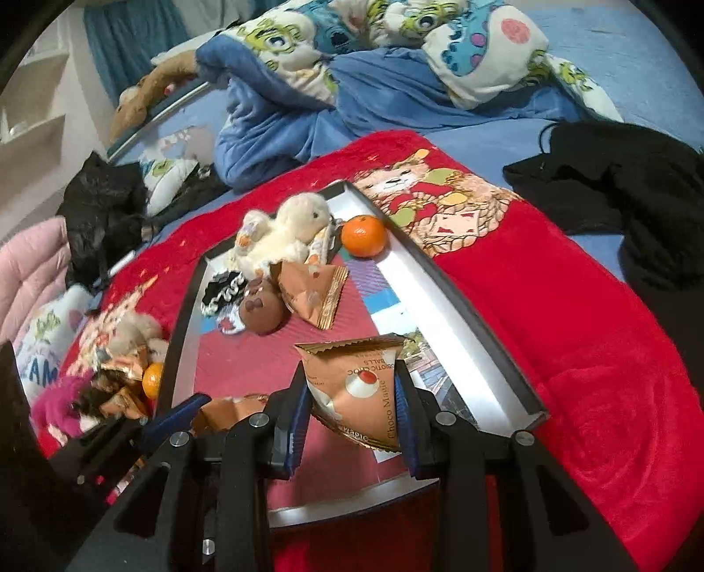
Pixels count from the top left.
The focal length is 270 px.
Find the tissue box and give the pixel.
This photo doesn't show any tissue box.
Estimate the distance between the camera and the red cloth at [572, 308]. In cm, please. No need to be exact. Reply in plain English.
The z-distance from the camera to the red cloth at [572, 308] is 13 cm.
